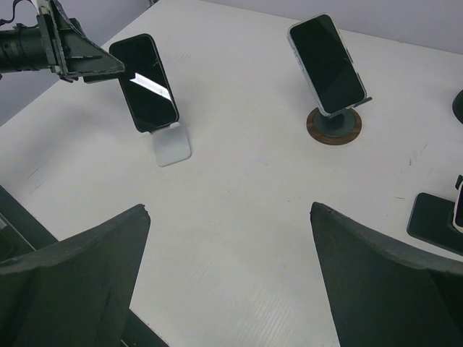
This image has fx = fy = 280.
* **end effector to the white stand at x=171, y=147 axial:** 30.5 centimeters
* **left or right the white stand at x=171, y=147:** left
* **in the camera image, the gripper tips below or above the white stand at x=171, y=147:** below
